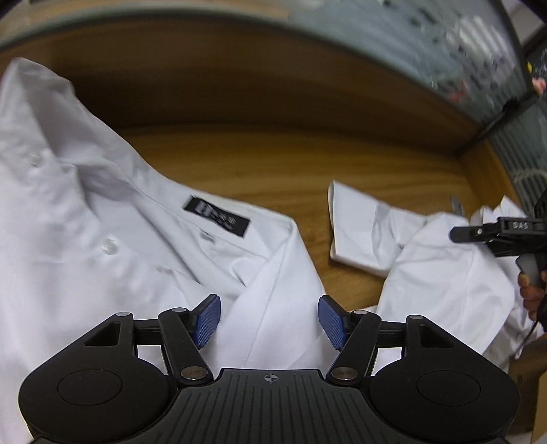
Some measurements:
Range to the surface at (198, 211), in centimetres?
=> about 22.7 cm
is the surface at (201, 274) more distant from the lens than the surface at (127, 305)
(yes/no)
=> yes
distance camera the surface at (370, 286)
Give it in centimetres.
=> about 28.9 cm
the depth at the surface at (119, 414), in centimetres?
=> about 4.2 cm
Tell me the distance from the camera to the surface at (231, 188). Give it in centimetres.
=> about 26.7 cm
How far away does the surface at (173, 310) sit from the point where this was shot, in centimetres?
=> about 10.8 cm
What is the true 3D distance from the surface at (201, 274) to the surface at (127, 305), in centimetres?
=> about 6.9 cm
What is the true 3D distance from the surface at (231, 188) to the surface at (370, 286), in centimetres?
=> about 19.9 cm
